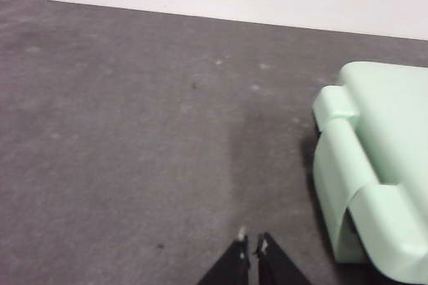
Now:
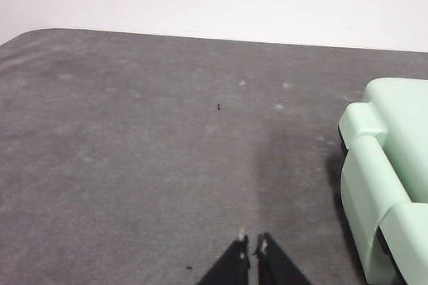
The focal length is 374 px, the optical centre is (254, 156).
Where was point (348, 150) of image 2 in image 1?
[321, 133]
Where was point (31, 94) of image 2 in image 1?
out of view
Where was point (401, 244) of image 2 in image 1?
[368, 224]
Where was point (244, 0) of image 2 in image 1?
out of view
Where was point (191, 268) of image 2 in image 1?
[163, 247]
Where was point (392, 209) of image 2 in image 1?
[360, 190]
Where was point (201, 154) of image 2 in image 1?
[175, 133]
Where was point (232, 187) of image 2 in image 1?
[206, 167]
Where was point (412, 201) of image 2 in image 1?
[380, 182]
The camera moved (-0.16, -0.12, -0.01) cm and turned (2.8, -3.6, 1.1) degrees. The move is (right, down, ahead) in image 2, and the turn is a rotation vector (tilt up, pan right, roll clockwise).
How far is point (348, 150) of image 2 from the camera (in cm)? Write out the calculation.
In image 1: (321, 133)
Lens distortion: small
With the camera's turn undone = (321, 133) rotated by (-2.8, 3.6, -1.1) degrees = (345, 150)
Disparity in x = 345 − 348 = -3 px, too small to triangulate
Estimated depth ≈ 28.8 cm
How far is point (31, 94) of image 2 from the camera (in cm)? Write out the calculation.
In image 1: out of view, so can't triangulate
Estimated depth ≈ 44.2 cm
